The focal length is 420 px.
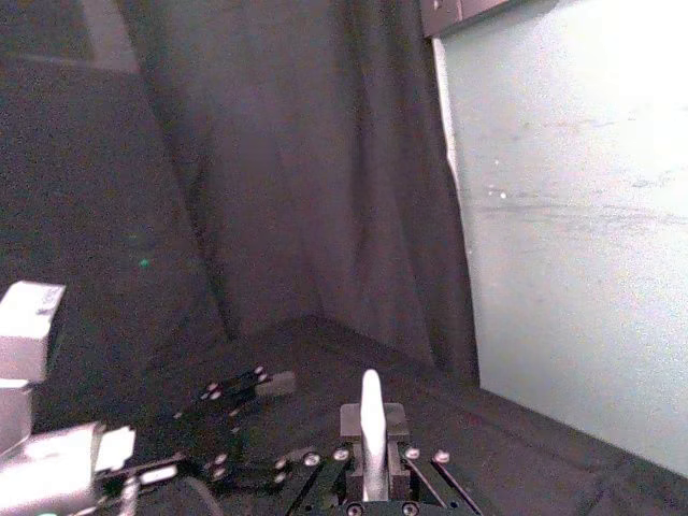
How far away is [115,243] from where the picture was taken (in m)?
0.637

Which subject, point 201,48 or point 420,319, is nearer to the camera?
point 201,48

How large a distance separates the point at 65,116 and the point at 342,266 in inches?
18.93

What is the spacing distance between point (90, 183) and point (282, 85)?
1.084 ft

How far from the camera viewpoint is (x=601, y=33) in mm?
544

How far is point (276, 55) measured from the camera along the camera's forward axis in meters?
0.681

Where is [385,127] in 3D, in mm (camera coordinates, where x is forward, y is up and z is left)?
(747, 232, -74)

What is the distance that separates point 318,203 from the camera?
75.1 centimetres

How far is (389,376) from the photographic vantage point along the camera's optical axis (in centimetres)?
55.5

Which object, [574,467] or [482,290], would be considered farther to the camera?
[482,290]

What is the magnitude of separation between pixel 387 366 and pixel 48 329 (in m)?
0.429

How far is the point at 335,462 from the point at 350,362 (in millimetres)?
486

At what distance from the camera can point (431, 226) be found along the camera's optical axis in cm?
81.6

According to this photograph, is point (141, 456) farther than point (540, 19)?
No

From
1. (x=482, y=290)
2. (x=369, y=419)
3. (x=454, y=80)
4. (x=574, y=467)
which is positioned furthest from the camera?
(x=482, y=290)

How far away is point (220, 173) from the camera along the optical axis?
0.685 metres

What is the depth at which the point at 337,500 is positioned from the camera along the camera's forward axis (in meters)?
0.116

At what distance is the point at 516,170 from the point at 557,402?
44.3cm

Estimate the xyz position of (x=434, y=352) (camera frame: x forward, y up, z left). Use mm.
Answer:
(913, -202, -197)

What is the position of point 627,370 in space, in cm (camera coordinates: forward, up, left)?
(66.2, -17.7, -44.8)

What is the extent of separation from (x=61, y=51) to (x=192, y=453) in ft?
1.859

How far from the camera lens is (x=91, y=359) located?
2.148 feet

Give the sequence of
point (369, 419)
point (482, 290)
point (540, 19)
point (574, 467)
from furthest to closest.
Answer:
point (482, 290), point (540, 19), point (574, 467), point (369, 419)
